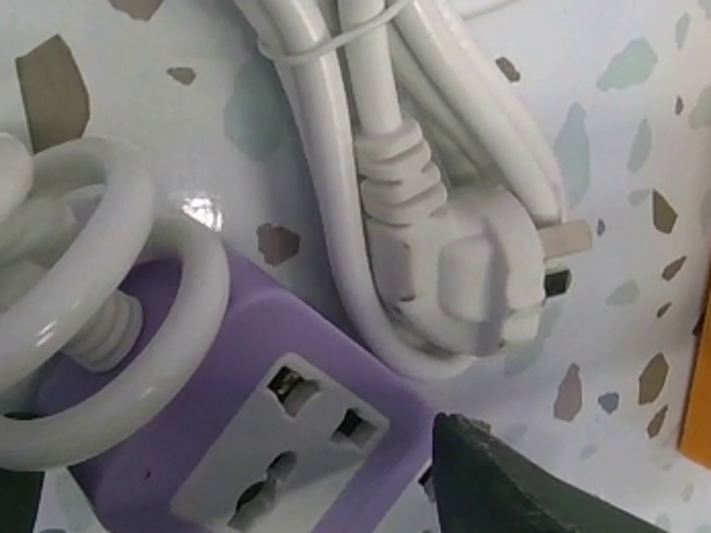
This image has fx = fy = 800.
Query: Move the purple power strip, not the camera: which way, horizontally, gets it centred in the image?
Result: right
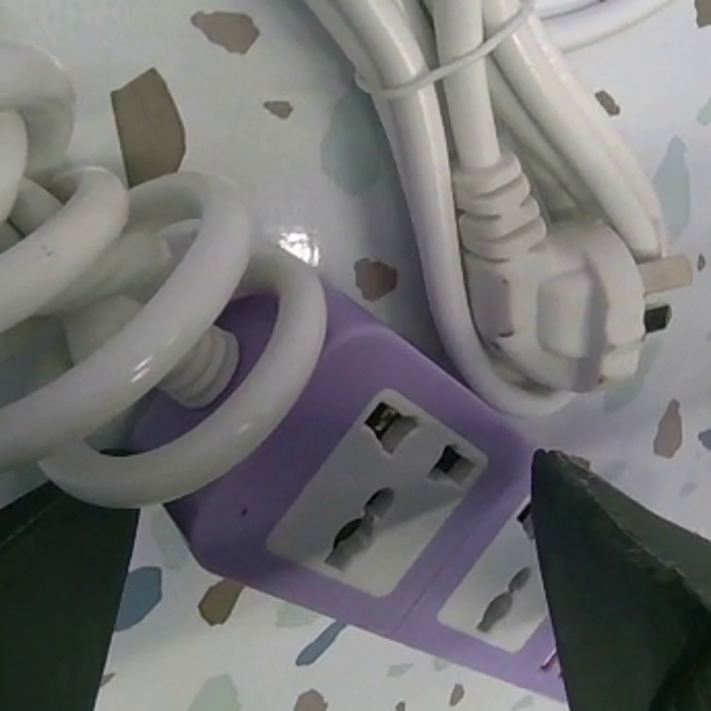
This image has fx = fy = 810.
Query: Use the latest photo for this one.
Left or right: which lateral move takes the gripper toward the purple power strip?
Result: left
